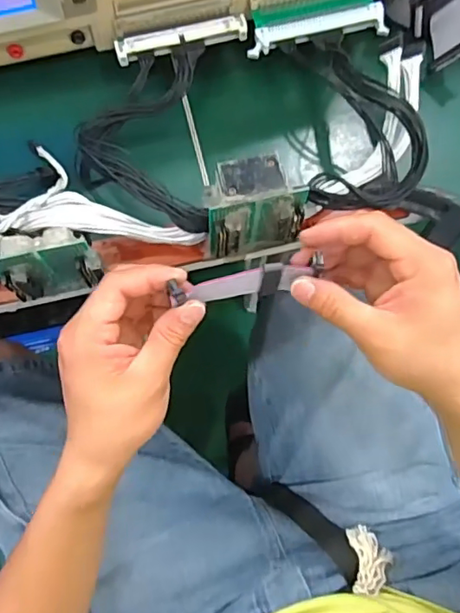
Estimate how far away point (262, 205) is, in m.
0.340
